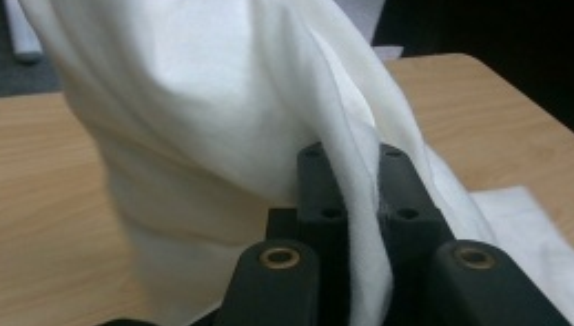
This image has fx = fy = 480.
whats closer to the camera the point at x=544, y=311 or the point at x=29, y=140
The point at x=544, y=311
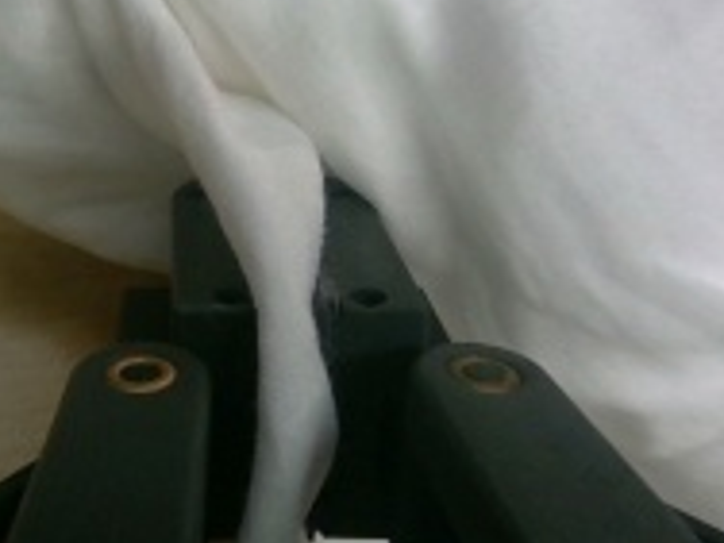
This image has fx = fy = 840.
whats closer to the camera the point at x=421, y=379 or the point at x=290, y=121
The point at x=421, y=379
